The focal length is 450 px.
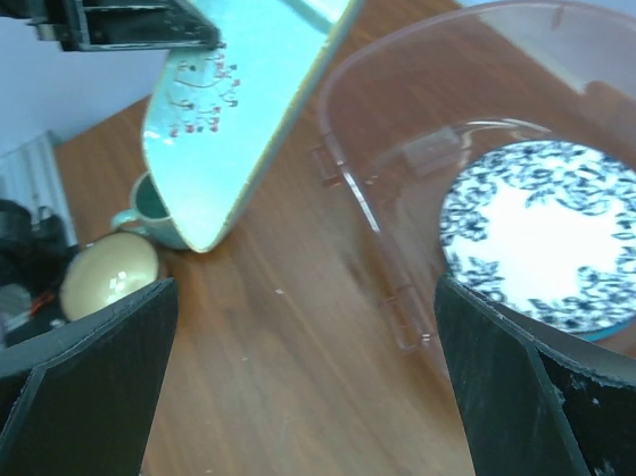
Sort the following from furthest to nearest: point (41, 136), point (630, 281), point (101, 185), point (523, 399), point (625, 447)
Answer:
point (41, 136), point (101, 185), point (630, 281), point (523, 399), point (625, 447)

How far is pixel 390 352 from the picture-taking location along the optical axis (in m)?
0.489

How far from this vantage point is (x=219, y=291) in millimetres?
564

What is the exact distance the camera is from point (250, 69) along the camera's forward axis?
0.253 meters

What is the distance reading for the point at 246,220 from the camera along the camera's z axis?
0.605 m

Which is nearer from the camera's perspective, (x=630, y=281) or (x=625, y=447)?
(x=625, y=447)

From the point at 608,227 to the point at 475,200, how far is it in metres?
0.133

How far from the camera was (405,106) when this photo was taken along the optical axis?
609 mm

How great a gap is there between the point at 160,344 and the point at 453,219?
0.407 meters

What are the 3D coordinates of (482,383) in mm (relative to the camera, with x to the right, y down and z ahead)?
(40, 36, 110)

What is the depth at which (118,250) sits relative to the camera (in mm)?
562

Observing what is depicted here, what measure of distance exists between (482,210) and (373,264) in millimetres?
138

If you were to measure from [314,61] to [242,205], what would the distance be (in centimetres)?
8.4

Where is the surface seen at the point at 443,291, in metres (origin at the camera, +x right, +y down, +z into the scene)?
(0.039, 0.017, 0.142)

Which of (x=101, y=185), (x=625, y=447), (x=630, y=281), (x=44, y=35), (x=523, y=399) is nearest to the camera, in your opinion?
(x=625, y=447)

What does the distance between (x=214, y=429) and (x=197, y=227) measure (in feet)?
1.051

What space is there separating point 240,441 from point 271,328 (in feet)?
0.410

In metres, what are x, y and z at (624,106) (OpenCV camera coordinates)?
(0.323, -0.139, 0.471)

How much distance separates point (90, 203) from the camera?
677 mm

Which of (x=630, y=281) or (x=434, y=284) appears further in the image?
(x=434, y=284)

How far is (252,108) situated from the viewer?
9.79 inches

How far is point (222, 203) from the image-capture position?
250 millimetres

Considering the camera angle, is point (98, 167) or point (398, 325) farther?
point (98, 167)
